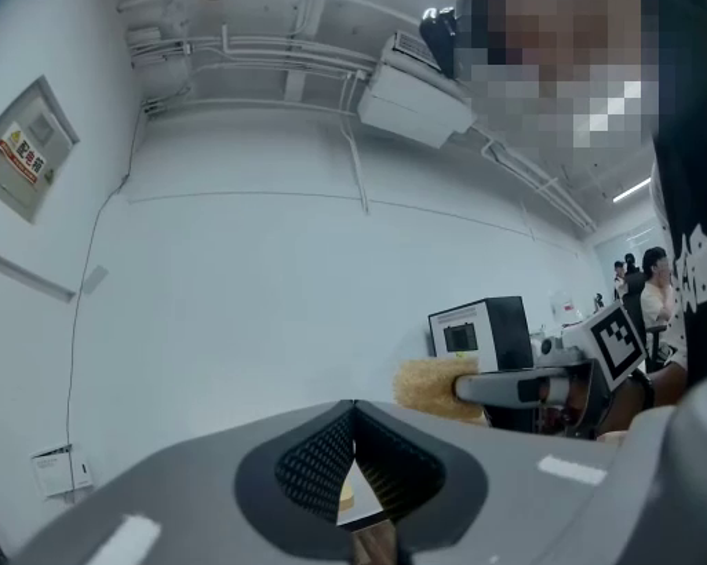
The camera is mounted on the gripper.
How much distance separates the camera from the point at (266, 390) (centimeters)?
90.3
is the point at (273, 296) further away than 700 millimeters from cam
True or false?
True
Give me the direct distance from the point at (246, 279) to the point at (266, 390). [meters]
0.597
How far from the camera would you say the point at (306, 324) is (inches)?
42.2
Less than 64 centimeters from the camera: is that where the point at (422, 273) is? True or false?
False
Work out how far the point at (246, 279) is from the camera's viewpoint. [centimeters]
105.3
